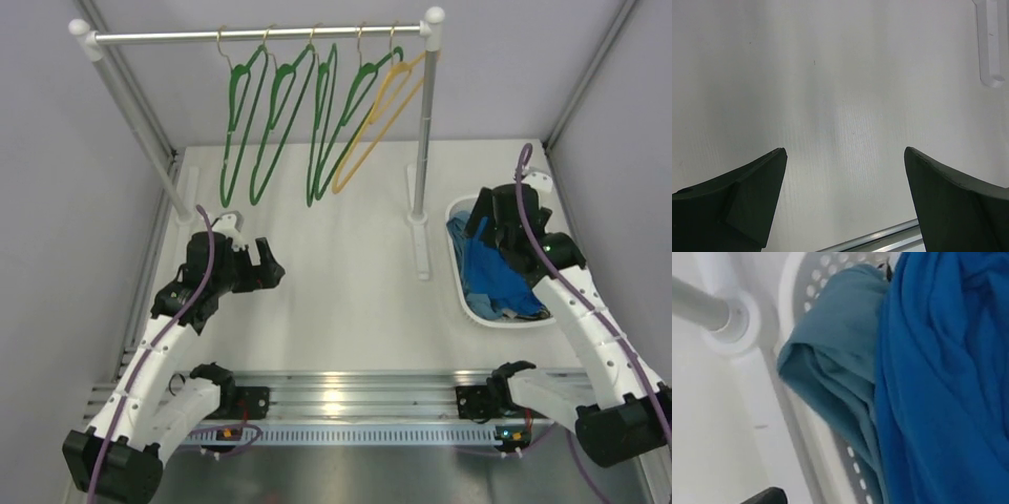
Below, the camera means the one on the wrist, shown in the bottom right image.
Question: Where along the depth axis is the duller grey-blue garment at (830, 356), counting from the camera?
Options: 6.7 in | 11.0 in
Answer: 11.0 in

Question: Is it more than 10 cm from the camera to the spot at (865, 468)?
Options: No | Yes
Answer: Yes

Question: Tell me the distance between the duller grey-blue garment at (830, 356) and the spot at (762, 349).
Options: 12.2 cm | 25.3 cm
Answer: 12.2 cm

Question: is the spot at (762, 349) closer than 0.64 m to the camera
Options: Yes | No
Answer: Yes

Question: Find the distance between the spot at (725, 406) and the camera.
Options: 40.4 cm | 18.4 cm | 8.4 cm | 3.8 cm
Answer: 40.4 cm

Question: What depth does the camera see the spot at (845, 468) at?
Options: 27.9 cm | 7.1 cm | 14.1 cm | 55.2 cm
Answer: 27.9 cm

